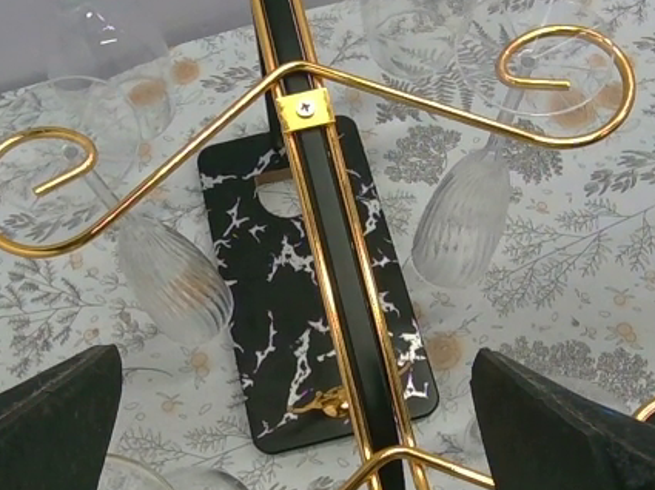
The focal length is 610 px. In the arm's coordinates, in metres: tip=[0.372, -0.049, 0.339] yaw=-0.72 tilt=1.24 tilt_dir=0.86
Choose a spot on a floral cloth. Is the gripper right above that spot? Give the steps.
Floral cloth: pixel (641, 239)
Where the gripper would land: (321, 470)
Gap right in the picture: about 0.262 m
Gap up in the picture: about 0.178 m
Picture right, in the arm's axes = (cos(yaw), sin(yaw)) = (cos(-0.72), sin(-0.72)) = (0.752, -0.659)
Picture up, in the arm's axes = (-sin(yaw), cos(yaw)) = (0.659, 0.752)
Move = gap right * picture right + gap up * picture up = 0.262 * (0.752, -0.659) + 0.178 * (0.659, 0.752) = (0.314, -0.039) m
Target = tip + move = (0.372, -0.049) + (0.314, -0.039) = (0.686, -0.088) m
Length of the move = sqrt(0.314^2 + (-0.039)^2) = 0.316 m
Lined up (within 0.02 m)? 0.316 >= 0.02, so no
